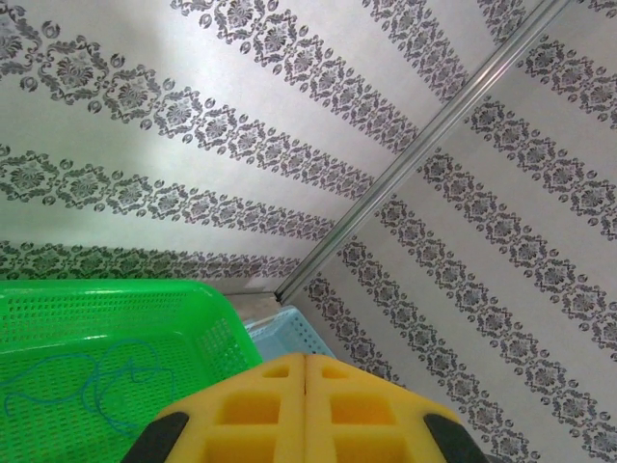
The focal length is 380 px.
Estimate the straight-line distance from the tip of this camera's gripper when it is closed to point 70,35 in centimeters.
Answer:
38.6

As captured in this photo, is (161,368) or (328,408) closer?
(328,408)

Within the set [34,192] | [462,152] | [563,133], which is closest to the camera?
[34,192]

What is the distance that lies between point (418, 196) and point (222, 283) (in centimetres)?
46.3

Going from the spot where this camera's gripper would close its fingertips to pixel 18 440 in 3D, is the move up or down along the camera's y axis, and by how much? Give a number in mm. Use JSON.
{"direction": "down", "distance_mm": 187}

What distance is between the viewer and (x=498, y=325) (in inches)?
28.06

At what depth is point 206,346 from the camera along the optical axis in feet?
2.081

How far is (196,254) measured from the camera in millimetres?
687

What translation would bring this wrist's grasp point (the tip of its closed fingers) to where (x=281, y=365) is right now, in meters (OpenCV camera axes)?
(-0.006, -0.005, -0.009)

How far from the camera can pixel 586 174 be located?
0.648 m

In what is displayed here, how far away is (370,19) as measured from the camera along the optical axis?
51.3 centimetres

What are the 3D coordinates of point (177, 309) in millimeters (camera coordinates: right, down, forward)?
(-204, 122, 622)

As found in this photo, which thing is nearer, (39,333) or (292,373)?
(292,373)

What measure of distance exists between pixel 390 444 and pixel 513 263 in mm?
751

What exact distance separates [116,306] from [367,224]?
561 mm

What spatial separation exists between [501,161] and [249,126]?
0.499m

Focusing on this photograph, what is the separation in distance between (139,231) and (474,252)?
614 millimetres

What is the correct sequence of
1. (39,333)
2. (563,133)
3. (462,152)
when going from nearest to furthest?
(39,333), (563,133), (462,152)

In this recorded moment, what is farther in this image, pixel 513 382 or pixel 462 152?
pixel 462 152

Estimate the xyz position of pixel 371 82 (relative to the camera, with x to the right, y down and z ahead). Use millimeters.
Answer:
(112, -244, 607)

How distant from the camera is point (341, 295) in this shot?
915 mm

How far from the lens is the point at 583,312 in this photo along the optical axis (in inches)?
25.14

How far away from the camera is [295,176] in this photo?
2.230 ft

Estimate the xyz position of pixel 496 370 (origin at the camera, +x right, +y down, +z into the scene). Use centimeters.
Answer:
(36.7, 25.7, 70.9)

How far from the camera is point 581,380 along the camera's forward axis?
63.3cm

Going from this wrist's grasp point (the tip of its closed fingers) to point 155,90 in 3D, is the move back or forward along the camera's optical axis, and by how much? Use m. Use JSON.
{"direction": "forward", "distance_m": 0.326}

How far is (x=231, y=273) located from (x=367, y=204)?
1.119 ft
